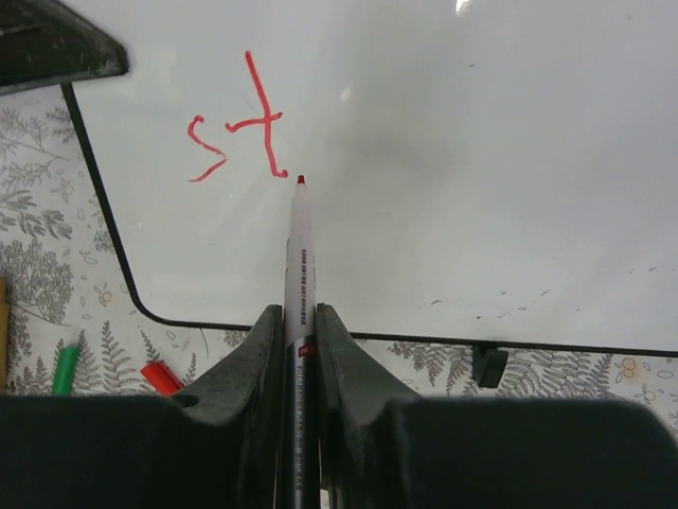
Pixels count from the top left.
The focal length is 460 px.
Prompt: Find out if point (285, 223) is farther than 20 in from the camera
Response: No.

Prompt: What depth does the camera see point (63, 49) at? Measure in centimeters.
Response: 18.8 cm.

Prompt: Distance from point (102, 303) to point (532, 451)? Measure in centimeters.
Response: 36.0 cm.

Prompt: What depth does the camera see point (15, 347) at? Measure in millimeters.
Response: 326 mm.

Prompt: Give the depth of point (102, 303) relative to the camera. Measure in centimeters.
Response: 33.4 cm.

